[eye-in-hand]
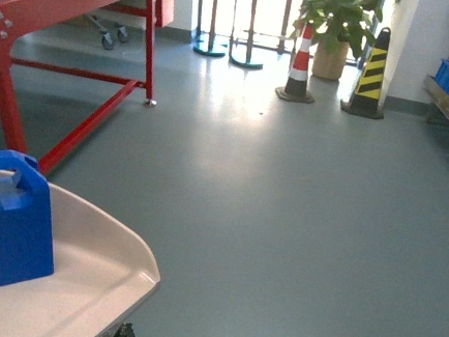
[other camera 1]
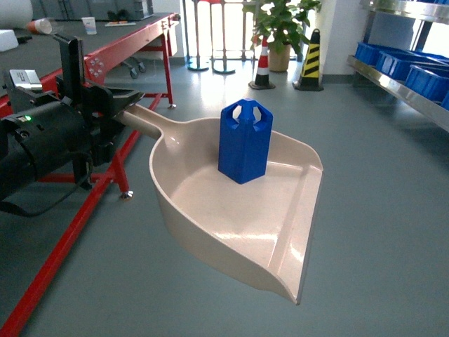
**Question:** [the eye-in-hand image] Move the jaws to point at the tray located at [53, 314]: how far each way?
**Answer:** 6.2 inches left and 5.1 inches down

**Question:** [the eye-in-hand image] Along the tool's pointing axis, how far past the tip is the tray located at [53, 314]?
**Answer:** roughly 5.2 inches

